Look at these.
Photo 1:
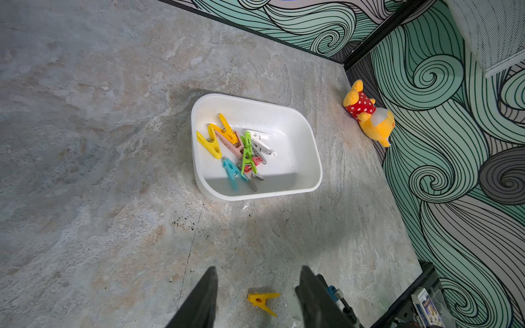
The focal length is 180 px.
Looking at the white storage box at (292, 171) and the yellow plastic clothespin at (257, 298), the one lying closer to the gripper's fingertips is the yellow plastic clothespin.
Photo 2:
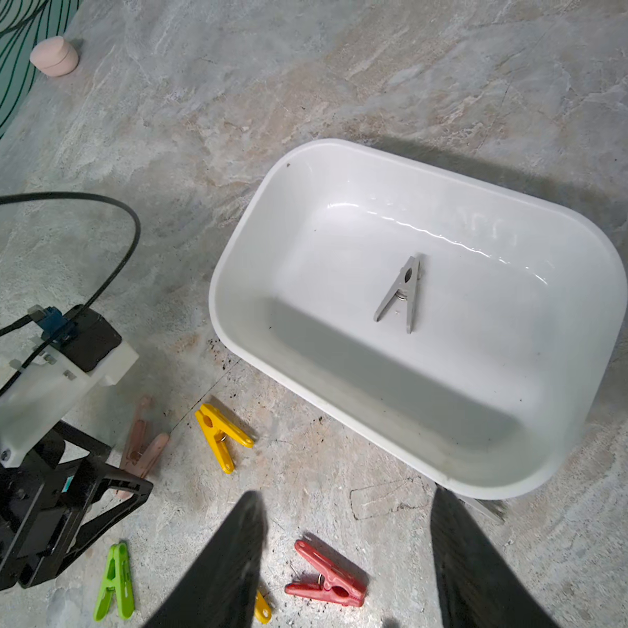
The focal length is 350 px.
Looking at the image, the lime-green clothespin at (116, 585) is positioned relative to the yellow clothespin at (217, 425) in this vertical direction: down.
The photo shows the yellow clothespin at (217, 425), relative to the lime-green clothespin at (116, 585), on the right.
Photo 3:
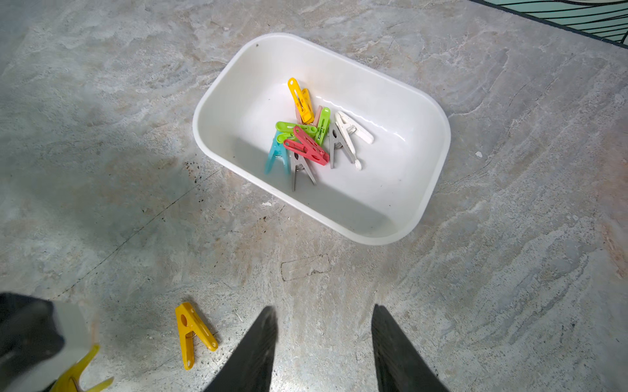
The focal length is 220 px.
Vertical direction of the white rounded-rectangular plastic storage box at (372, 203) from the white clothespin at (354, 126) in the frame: down
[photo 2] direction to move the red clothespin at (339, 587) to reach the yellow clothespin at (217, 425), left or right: left
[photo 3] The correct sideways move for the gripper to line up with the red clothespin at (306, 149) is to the left.
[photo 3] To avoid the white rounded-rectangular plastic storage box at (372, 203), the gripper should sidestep left.
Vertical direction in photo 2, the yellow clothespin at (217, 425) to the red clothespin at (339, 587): down.
